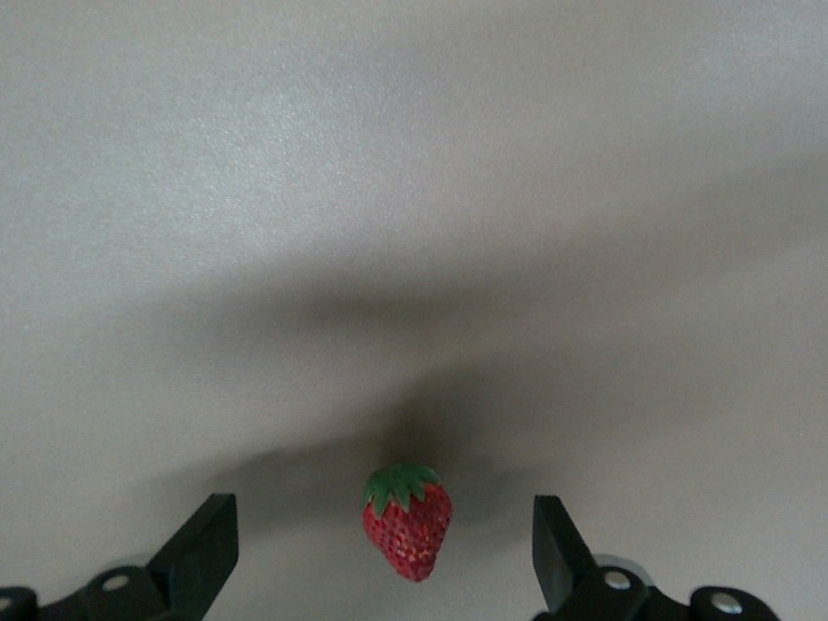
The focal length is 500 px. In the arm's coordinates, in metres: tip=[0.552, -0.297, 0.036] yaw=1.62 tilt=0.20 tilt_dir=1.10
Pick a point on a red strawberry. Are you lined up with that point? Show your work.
Red strawberry: pixel (406, 527)
Going straight down, the gripper lands at: (386, 505)
Gap right in the image ≈ 0.004 m
Gap up in the image ≈ 0.001 m
Image right, in the arm's axes = (cos(yaw), sin(yaw)) = (cos(1.62), sin(1.62)) = (-0.049, 0.999)
Image up, in the arm's axes = (-sin(yaw), cos(yaw)) = (-0.999, -0.049)
Move = gap right × image right + gap up × image up = 0.004 × (-0.049, 0.999) + 0.001 × (-0.999, -0.049) = (-0.001, 0.004) m
New position = tip + move = (0.552, -0.297) + (-0.001, 0.004) = (0.551, -0.293) m
Length of the move = √((-0.001)² + 0.004²) = 0.004 m
Lined up (within 0.02 m)? 0.004 < 0.02, so yes
